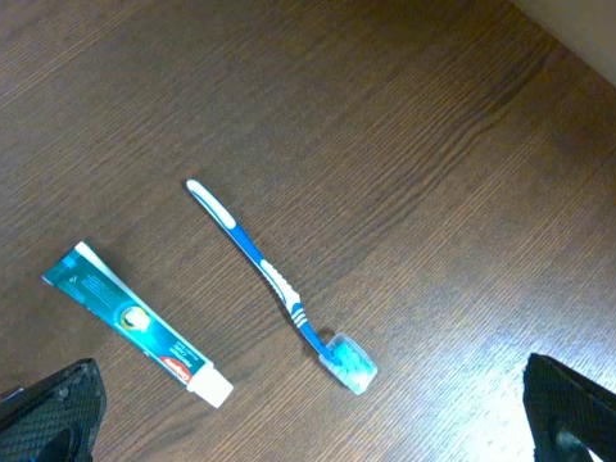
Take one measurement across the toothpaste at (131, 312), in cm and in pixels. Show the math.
Physical span ≈ 14.4 cm
Endpoints: (62, 260), (231, 388)
Apparent span = √((231 − 62)² + (388 − 260)²) = 212 px
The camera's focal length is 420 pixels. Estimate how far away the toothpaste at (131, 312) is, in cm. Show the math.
Depth = focal length × physical span / apparent span = 420 × 14.4 / 212 = 28.5 cm
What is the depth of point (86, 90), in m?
0.325
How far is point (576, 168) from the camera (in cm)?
33.3
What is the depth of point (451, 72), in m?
0.349
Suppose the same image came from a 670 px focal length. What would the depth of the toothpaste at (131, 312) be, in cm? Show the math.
Depth = focal length × physical span / apparent span = 670 × 14.4 / 212 = 45.5 cm
